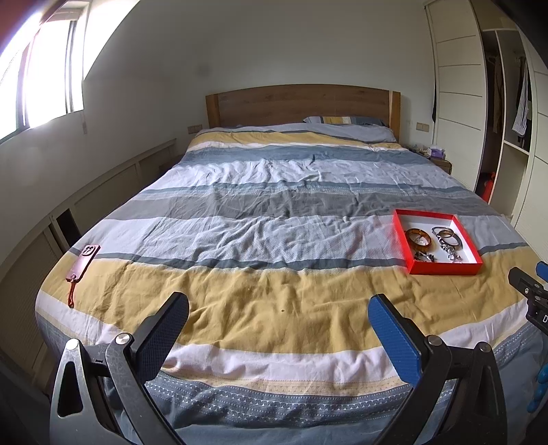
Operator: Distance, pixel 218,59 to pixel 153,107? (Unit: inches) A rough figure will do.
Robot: Best guess: 30 in.
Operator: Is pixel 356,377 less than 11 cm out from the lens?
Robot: No.
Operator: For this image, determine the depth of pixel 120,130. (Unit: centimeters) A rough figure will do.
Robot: It's 114 cm away.
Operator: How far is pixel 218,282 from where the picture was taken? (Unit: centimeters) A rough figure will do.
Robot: Its depth is about 38 cm.
